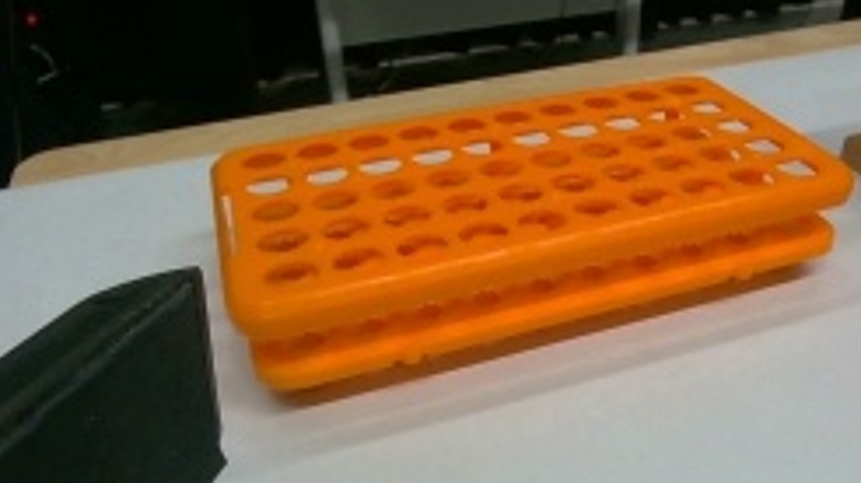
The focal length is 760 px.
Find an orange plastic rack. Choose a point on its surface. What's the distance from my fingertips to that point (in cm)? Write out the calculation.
Where the fingertips would meet: pixel (579, 321), depth: about 11.4 cm
Orange plastic rack: pixel (439, 232), depth: about 27.4 cm
Ahead = object depth - fingertip depth = 27.4 - 11.4 = 16.0 cm
Right of the fingertips: about -3.7 cm
Down from the fingertips: about -2.1 cm
Distance = sqrt(ahead^2 + right^2 + down^2) = sqrt(16.0^2 + (-3.7)^2 + (-2.1)^2) = 16.6 cm
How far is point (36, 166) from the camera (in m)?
0.47
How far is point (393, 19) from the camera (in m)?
1.79
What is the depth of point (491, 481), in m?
0.24
